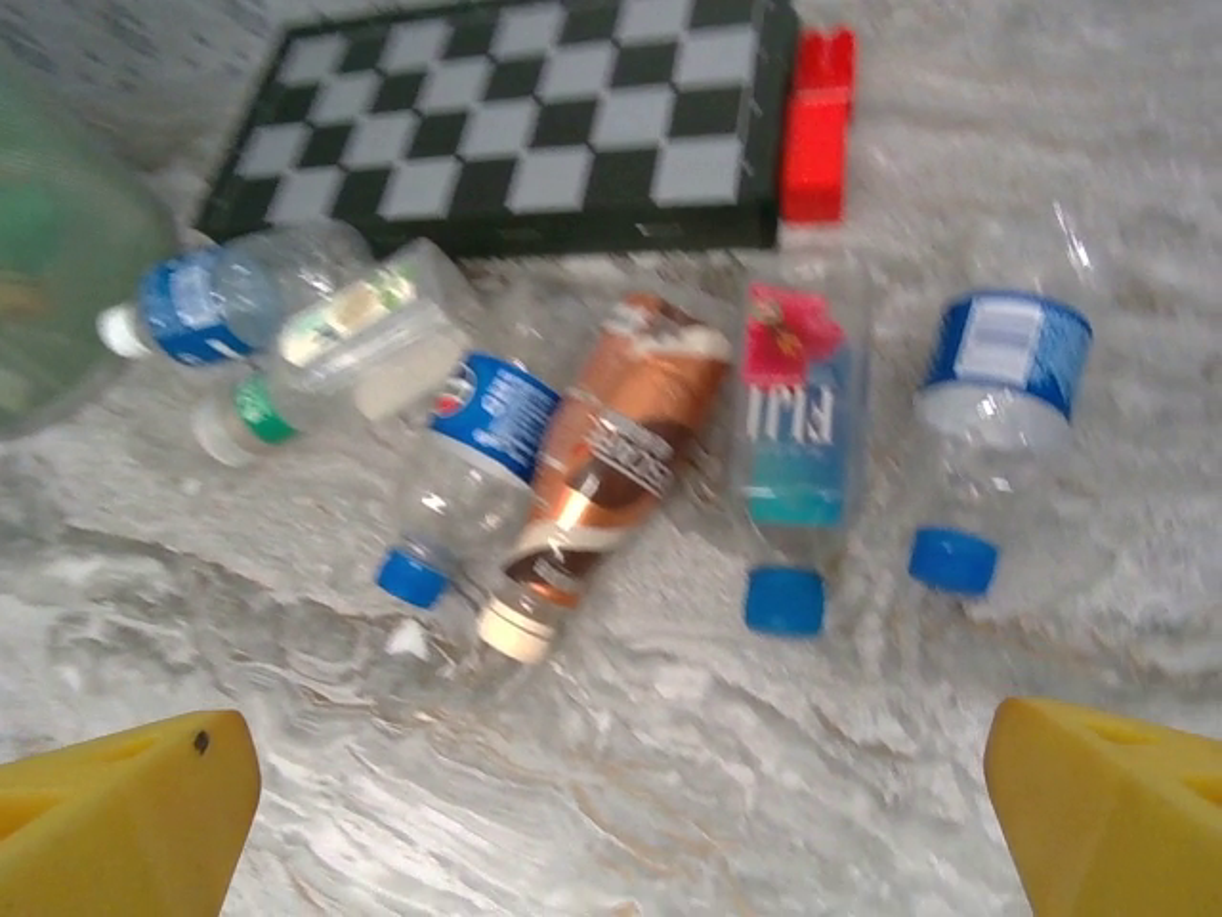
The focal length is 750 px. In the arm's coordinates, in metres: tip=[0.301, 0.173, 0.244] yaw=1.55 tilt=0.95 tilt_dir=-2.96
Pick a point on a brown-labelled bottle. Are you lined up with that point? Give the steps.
Brown-labelled bottle: pixel (604, 469)
Where the gripper would land, going straight down: (783, 806)
Gap right in the picture ≈ -0.053 m
Gap up in the picture ≈ 0.125 m
Picture right, in the arm's axes = (cos(yaw), sin(yaw)) = (cos(1.55), sin(1.55)) = (0.021, 1.000)
Picture up, in the arm's axes = (-sin(yaw), cos(yaw)) = (-1.000, 0.021)
Move = gap right * picture right + gap up * picture up = -0.053 * (0.021, 1.000) + 0.125 * (-1.000, 0.021) = (-0.126, -0.050) m
Goal = tip + move = (0.301, 0.173) + (-0.126, -0.050) = (0.175, 0.123) m
Length of the move = sqrt((-0.126)^2 + (-0.050)^2) = 0.136 m
Lined up (within 0.02 m)? 0.136 >= 0.02, so no
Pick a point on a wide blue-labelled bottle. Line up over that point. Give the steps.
Wide blue-labelled bottle: pixel (993, 421)
Where the gripper would land, going straight down: (783, 806)
Gap right in the picture ≈ 0.095 m
Gap up in the picture ≈ 0.123 m
Picture right, in the arm's axes = (cos(yaw), sin(yaw)) = (cos(1.55), sin(1.55)) = (0.021, 1.000)
Picture up, in the arm's axes = (-sin(yaw), cos(yaw)) = (-1.000, 0.021)
Move = gap right * picture right + gap up * picture up = 0.095 * (0.021, 1.000) + 0.123 * (-1.000, 0.021) = (-0.121, 0.098) m
Goal = tip + move = (0.301, 0.173) + (-0.121, 0.098) = (0.180, 0.271) m
Length of the move = sqrt((-0.121)^2 + 0.098^2) = 0.156 m
Lined up to begin with (within 0.02 m)? 0.156 >= 0.02, so no
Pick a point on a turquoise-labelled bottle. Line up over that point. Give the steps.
Turquoise-labelled bottle: pixel (795, 451)
Where the gripper would land, going straight down: (783, 806)
Gap right in the picture ≈ 0.024 m
Gap up in the picture ≈ 0.122 m
Picture right, in the arm's axes = (cos(yaw), sin(yaw)) = (cos(1.55), sin(1.55)) = (0.021, 1.000)
Picture up, in the arm's axes = (-sin(yaw), cos(yaw)) = (-1.000, 0.021)
Move = gap right * picture right + gap up * picture up = 0.024 * (0.021, 1.000) + 0.122 * (-1.000, 0.021) = (-0.121, 0.027) m
Goal = tip + move = (0.301, 0.173) + (-0.121, 0.027) = (0.180, 0.200) m
Length of the move = sqrt((-0.121)^2 + 0.027^2) = 0.124 m
Lined up to begin with (within 0.02 m)? 0.124 >= 0.02, so no
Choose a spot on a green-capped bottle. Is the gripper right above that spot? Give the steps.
Green-capped bottle: pixel (337, 354)
Where the gripper would land, going straight down: (783, 806)
Gap right in the picture ≈ -0.185 m
Gap up in the picture ≈ 0.204 m
Picture right, in the arm's axes = (cos(yaw), sin(yaw)) = (cos(1.55), sin(1.55)) = (0.021, 1.000)
Picture up, in the arm's axes = (-sin(yaw), cos(yaw)) = (-1.000, 0.021)
Move = gap right * picture right + gap up * picture up = -0.185 * (0.021, 1.000) + 0.204 * (-1.000, 0.021) = (-0.208, -0.181) m
Goal = tip + move = (0.301, 0.173) + (-0.208, -0.181) = (0.093, -0.008) m
Length of the move = sqrt((-0.208)^2 + (-0.181)^2) = 0.276 m
Lined up (within 0.02 m)? 0.276 >= 0.02, so no
